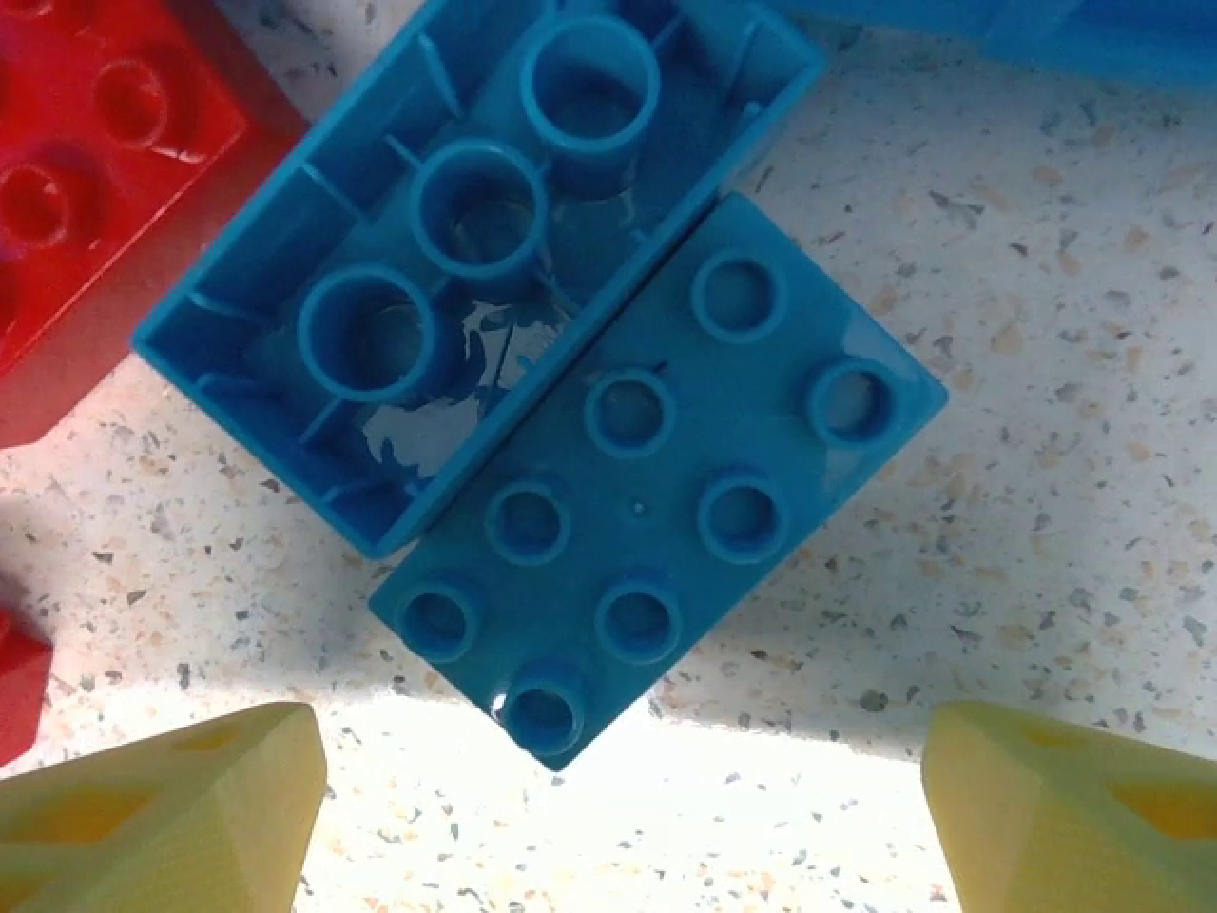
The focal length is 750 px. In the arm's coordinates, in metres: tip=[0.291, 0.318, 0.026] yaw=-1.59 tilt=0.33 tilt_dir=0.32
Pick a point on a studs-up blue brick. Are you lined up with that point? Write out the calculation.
Studs-up blue brick: at (656, 514)
Going straight down, the gripper lands at: (622, 740)
Gap right in the image ≈ 0.004 m
Gap up in the image ≈ 0.030 m
Image right, in the arm's axes = (cos(yaw), sin(yaw)) = (cos(-1.59), sin(-1.59)) = (-0.019, -1.000)
Image up, in the arm's axes = (-sin(yaw), cos(yaw)) = (1.000, -0.019)
Move = gap right × image right + gap up × image up = 0.004 × (-0.019, -1.000) + 0.030 × (1.000, -0.019) = (0.030, -0.005) m
Target = tip + move = (0.291, 0.318) + (0.030, -0.005) = (0.321, 0.313) m
Distance to move = √(0.030² + (-0.005)²) = 0.030 m
Lined up (within 0.02 m)? 0.030 ≥ 0.02, so no
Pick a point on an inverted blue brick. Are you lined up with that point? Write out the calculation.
Inverted blue brick: at (476, 248)
Going straight down, the gripper lands at: (622, 740)
Gap right in the image ≈ -0.015 m
Gap up in the image ≈ 0.060 m
Image right, in the arm's axes = (cos(yaw), sin(yaw)) = (cos(-1.59), sin(-1.59)) = (-0.019, -1.000)
Image up, in the arm's axes = (-sin(yaw), cos(yaw)) = (1.000, -0.019)
Move = gap right × image right + gap up × image up = -0.015 × (-0.019, -1.000) + 0.060 × (1.000, -0.019) = (0.060, 0.014) m
Target = tip + move = (0.291, 0.318) + (0.060, 0.014) = (0.351, 0.332) m
Distance to move = √(0.060² + 0.014²) = 0.062 m
Lined up (within 0.02 m)? 0.062 ≥ 0.02, so no
